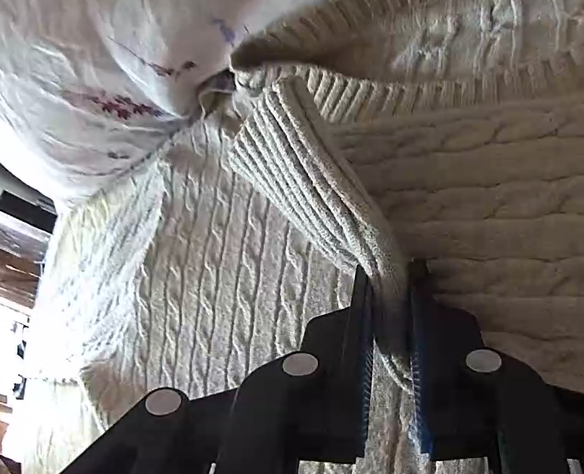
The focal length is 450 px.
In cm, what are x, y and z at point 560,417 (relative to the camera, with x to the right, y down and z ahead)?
(4.4, 3.4, 6.3)

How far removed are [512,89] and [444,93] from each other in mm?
27

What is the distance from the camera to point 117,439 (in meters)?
0.069

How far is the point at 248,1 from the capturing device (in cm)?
17.4

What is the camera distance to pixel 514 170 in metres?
0.131

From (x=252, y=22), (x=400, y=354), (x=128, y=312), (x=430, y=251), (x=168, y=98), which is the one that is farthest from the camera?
(x=128, y=312)

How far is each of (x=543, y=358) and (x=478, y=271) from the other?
0.113ft

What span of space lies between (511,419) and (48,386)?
1.693 ft

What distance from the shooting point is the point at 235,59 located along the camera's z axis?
0.205m

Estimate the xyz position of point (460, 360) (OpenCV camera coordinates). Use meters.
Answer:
(0.032, 0.025, 0.081)

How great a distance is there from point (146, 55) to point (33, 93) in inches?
3.62

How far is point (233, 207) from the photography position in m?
0.227

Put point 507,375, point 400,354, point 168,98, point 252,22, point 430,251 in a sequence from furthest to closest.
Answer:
point 168,98, point 252,22, point 430,251, point 400,354, point 507,375

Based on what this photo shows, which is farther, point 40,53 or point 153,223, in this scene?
point 153,223

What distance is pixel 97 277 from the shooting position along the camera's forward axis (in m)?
0.374

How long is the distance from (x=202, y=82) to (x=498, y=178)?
169 mm

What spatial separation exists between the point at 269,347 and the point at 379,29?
0.152m

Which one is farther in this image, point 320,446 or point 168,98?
point 168,98

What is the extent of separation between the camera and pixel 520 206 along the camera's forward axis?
12.6 centimetres

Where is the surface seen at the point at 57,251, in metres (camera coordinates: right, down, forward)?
(-0.307, 0.029, 0.523)

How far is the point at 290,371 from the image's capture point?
0.273 feet

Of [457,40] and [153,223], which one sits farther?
[153,223]

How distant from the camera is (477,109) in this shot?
5.71 inches
